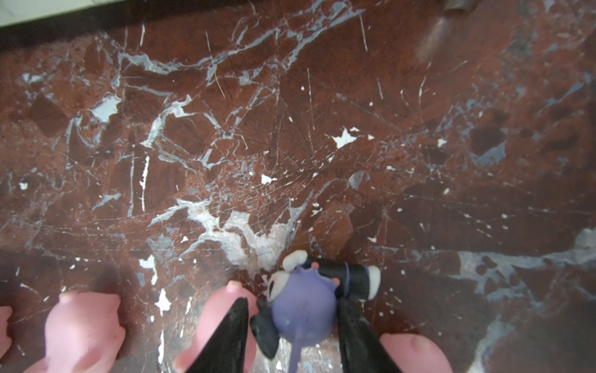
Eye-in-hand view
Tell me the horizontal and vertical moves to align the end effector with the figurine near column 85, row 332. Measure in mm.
106 millimeters left / 25 millimeters down

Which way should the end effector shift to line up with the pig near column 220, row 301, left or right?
left

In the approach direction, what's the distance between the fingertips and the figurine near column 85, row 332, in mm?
6 millimeters

